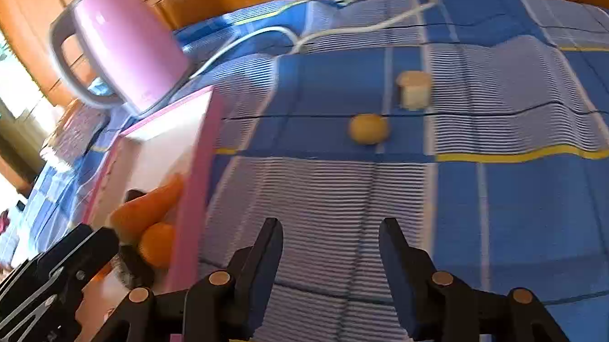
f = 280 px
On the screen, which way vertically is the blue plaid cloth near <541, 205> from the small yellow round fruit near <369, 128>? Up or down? down
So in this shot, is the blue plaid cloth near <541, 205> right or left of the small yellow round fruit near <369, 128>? right
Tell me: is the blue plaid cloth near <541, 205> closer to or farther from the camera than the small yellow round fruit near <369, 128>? closer
